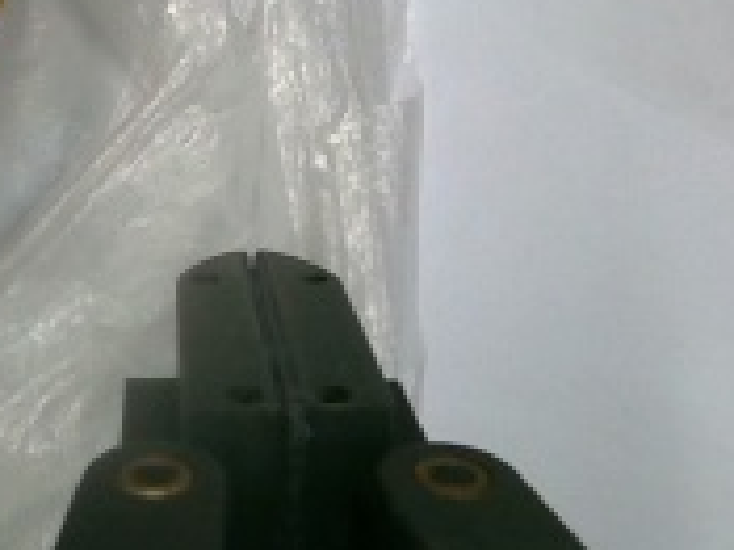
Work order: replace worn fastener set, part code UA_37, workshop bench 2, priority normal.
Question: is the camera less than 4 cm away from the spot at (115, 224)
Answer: No

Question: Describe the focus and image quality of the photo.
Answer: Blurry and low resolution

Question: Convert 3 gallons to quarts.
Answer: 12 quarts

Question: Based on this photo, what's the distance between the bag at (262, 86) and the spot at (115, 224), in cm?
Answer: About 3.0 cm

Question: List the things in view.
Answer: Black gripper, crinkled clear plastic, plain white surface

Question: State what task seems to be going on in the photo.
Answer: The gripper is over or near crinkled clear plastic, perhaps to handle it, but the exact task isn't clear.

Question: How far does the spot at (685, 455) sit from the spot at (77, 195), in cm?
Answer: About 8.5 cm

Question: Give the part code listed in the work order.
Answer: The part code listed is UA_37.

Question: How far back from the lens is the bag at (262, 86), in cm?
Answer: About 12.0 cm

